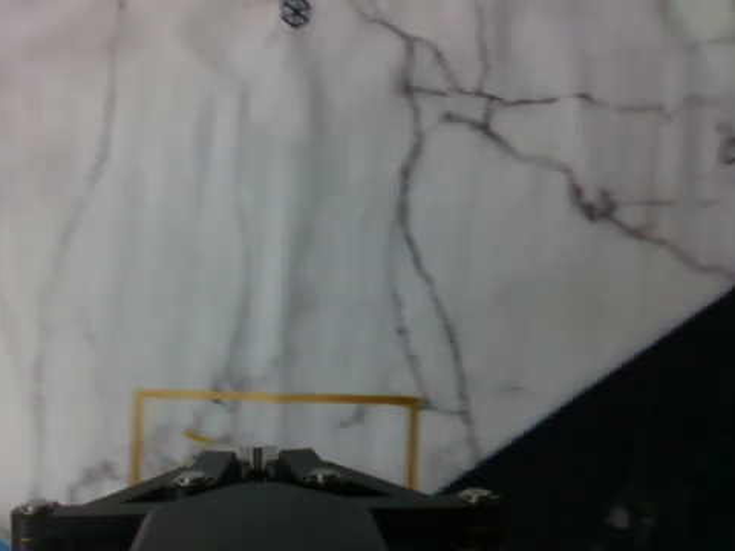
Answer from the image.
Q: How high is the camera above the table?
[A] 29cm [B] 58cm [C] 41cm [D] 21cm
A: [C]
